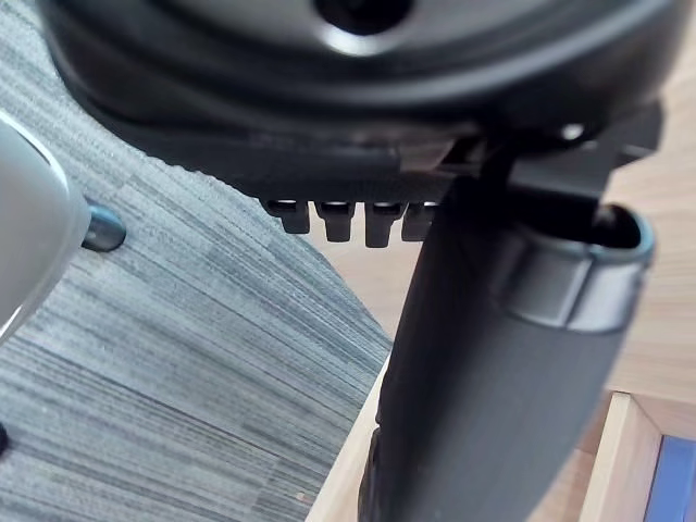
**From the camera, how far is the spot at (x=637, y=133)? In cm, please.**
About 4.3cm

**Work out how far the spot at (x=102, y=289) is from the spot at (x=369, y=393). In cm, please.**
About 52.6cm

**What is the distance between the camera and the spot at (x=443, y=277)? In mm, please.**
About 48mm

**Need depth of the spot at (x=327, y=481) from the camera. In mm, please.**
About 654mm

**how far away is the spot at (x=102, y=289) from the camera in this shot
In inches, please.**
About 18.9in

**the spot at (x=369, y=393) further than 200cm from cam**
Nope

